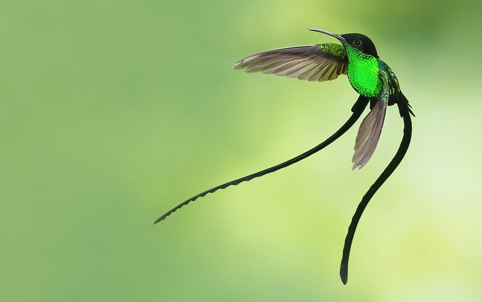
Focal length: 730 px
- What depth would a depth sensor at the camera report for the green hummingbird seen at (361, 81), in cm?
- 38.5 cm.
